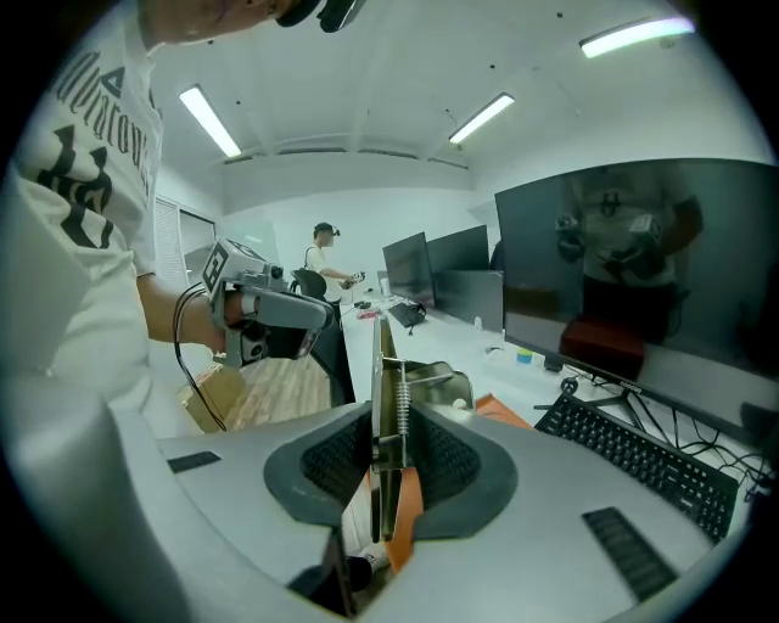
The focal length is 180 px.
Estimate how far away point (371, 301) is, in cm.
178.2
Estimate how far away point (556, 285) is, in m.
0.284
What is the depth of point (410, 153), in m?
3.142
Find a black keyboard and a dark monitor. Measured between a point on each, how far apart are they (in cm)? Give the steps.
Black keyboard: pixel (409, 316), depth ≈ 107.0 cm
Dark monitor: pixel (407, 261), depth ≈ 107.4 cm
Offset across the image ≈ 33.5 cm
Depth offset = 107.4 - 107.0 = 0.4 cm
Straight-line distance = sqrt(offset across the image^2 + depth offset^2) = sqrt(33.5^2 + 0.4^2) = 33.5 cm
